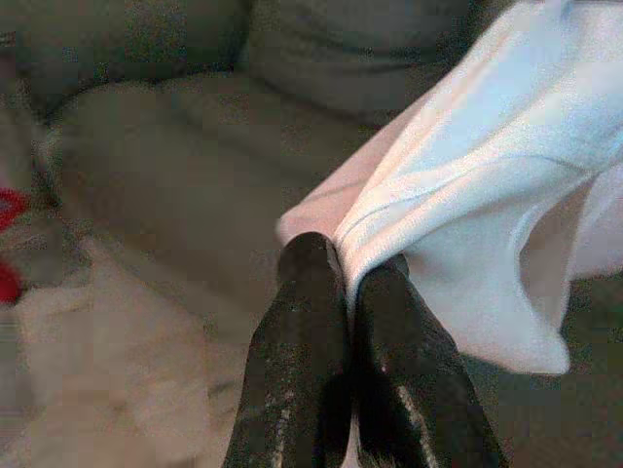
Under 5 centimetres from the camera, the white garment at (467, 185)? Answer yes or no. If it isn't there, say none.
No.
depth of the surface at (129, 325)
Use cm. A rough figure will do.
87
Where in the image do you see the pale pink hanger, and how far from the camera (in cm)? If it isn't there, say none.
none
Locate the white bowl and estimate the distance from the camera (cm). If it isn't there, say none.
none
